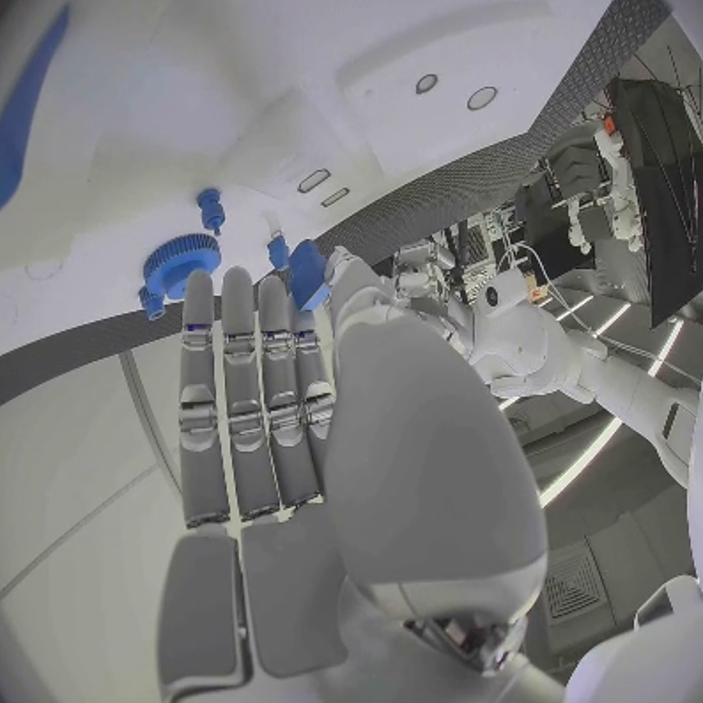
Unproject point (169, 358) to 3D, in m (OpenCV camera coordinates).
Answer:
(-0.898, 0.025, 0.980)

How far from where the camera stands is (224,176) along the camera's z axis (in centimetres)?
11.1

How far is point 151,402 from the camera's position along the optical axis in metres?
0.899

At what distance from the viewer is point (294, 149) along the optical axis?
0.114 meters

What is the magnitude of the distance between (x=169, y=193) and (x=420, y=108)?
0.147m

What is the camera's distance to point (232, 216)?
15.1 centimetres

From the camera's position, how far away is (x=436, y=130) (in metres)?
0.137

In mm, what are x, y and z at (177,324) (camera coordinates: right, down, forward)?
(-260, -32, 303)

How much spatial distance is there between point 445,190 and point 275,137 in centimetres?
27.8

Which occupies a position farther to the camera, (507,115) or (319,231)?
(319,231)

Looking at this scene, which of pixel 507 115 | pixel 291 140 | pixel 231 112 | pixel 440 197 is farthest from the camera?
pixel 440 197

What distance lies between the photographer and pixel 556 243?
6.606ft

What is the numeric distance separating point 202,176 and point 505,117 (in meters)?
0.220

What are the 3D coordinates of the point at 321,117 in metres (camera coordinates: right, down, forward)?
(-0.017, -0.097, 0.101)

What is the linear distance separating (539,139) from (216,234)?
0.352 metres

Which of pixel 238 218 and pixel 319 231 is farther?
pixel 319 231

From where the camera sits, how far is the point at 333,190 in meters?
0.173

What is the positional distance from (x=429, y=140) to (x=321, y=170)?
0.281 ft

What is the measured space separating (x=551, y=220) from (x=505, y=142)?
113.59 inches

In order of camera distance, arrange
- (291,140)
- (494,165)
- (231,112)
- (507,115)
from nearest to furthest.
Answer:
(231,112), (291,140), (507,115), (494,165)

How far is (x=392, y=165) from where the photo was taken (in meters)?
0.170

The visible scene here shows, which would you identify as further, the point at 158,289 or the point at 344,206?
the point at 344,206

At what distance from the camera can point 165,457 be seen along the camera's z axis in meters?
0.893
